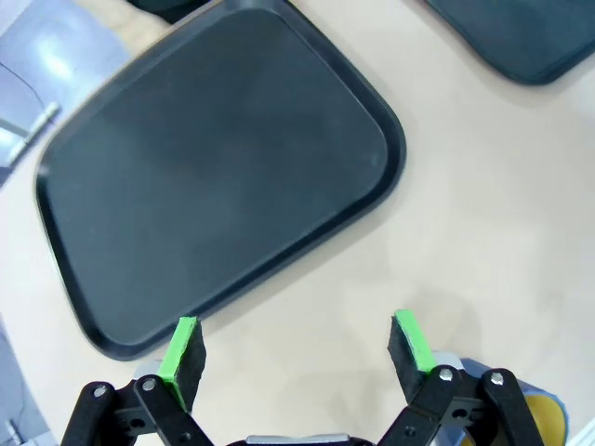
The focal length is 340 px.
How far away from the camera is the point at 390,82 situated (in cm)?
27.1

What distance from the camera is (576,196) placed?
235 mm

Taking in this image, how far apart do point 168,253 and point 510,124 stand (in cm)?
32.6

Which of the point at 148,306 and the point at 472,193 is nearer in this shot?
the point at 472,193

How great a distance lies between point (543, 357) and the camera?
224mm

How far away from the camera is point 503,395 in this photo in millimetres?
77

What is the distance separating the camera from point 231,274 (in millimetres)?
266

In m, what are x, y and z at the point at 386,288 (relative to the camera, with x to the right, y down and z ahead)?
(0.069, 0.046, 0.251)

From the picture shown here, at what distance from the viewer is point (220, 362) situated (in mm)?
261

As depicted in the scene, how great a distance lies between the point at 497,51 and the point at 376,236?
0.227 metres

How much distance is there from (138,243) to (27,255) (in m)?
0.180

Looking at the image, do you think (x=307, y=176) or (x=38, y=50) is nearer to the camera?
(x=307, y=176)

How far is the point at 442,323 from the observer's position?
24.1cm

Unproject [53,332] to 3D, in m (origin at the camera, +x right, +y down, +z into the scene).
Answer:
(-0.269, 0.115, 0.291)

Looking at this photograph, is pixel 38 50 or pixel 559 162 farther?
pixel 38 50

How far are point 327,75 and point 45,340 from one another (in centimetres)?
41.0

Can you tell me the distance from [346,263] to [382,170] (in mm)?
79

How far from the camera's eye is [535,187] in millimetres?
243

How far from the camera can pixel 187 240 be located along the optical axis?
0.275 metres

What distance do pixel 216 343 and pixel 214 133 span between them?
18.1 centimetres

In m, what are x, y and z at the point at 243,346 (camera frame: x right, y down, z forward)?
(-0.044, 0.096, 0.261)
